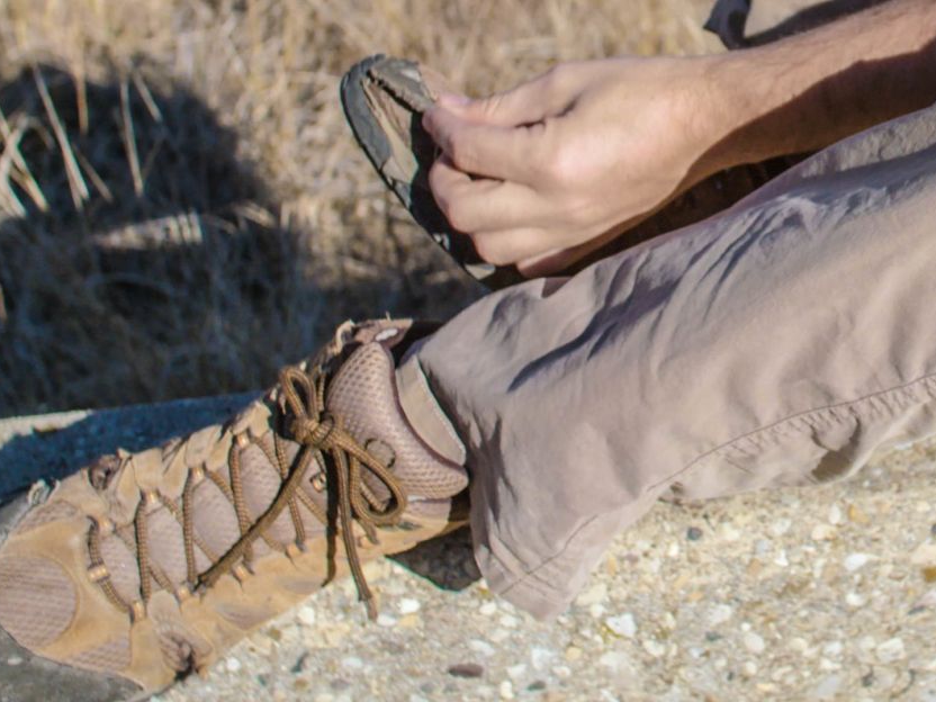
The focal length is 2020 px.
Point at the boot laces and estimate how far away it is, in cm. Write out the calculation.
Pixel: (289, 498)
Edges: (91, 578), (371, 453)
Size in the image = sqrt((371 - 91)^2 + (578 - 453)^2) = 307 px
Real size ≈ 12.1 cm
Distance = focal length * real size / size in the image = 2020 * 12.1 / 307 = 79.6 cm
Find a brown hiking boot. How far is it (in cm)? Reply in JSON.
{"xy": [192, 534], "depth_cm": 81.4}
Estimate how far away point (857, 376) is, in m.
0.68
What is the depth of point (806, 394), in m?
0.69
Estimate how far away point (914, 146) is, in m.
0.71
